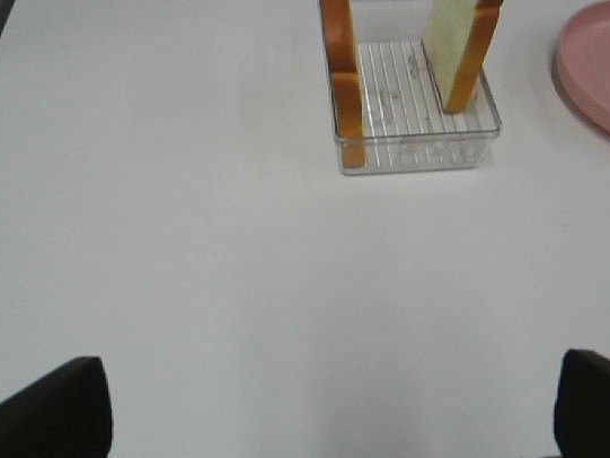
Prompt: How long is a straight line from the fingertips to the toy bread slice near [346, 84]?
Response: Approximately 32 cm.

